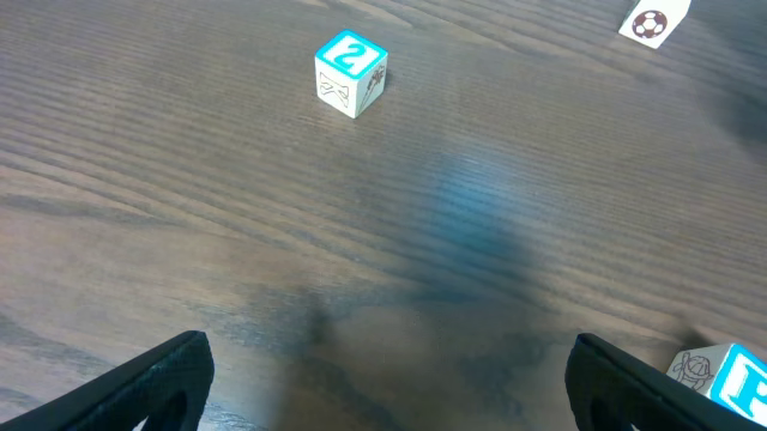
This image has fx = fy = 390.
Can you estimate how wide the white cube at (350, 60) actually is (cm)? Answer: 4.3 centimeters
